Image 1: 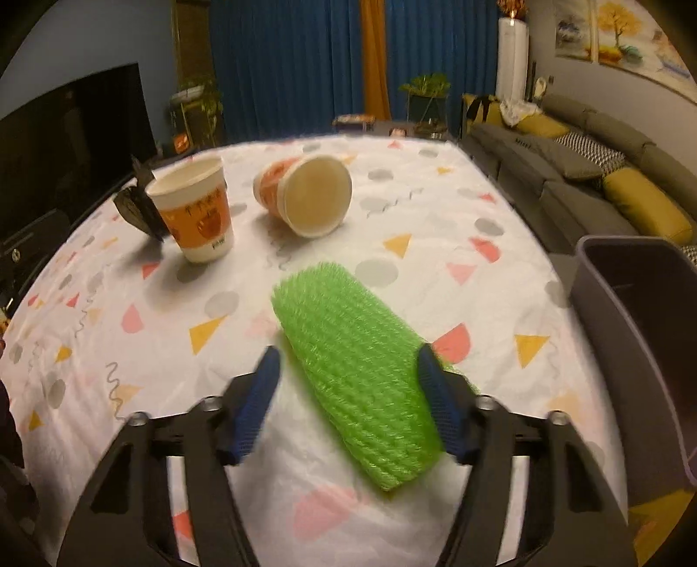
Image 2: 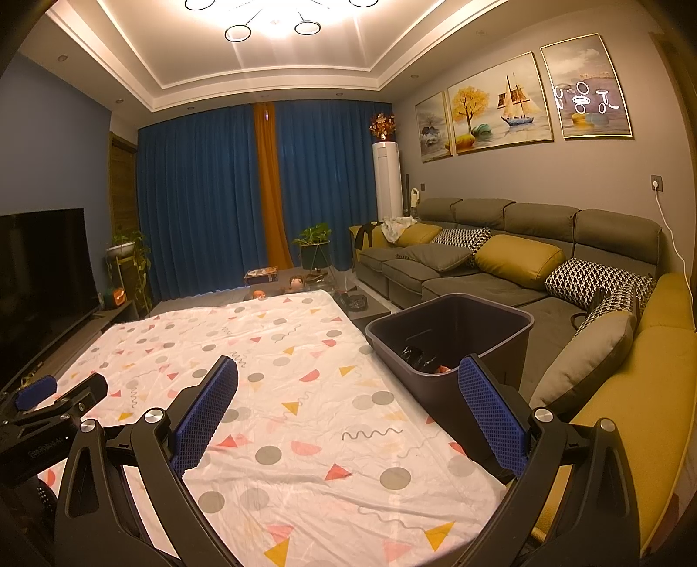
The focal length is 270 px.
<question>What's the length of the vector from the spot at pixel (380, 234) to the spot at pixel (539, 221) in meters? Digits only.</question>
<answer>1.757</answer>
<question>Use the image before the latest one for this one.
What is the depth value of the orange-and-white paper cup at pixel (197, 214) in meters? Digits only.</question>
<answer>0.176</answer>
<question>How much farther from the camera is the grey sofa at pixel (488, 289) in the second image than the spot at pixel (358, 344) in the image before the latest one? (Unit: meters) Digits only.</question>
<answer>1.287</answer>
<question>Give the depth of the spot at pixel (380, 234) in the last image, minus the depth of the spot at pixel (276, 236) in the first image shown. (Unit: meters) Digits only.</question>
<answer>2.706</answer>
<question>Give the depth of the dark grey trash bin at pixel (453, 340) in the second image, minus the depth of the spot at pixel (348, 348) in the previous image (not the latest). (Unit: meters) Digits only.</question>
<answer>0.418</answer>
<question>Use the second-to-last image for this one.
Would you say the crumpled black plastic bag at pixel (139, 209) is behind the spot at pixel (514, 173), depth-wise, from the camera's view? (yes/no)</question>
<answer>no</answer>
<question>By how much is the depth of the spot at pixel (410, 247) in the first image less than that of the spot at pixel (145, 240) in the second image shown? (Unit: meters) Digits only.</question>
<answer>2.511</answer>
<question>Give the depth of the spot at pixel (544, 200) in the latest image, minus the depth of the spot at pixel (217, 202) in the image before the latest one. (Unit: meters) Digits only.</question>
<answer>1.358</answer>
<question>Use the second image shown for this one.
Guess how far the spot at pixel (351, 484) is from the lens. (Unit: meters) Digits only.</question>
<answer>0.219</answer>
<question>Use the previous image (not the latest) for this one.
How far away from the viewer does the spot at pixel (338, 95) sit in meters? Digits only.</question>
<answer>2.429</answer>
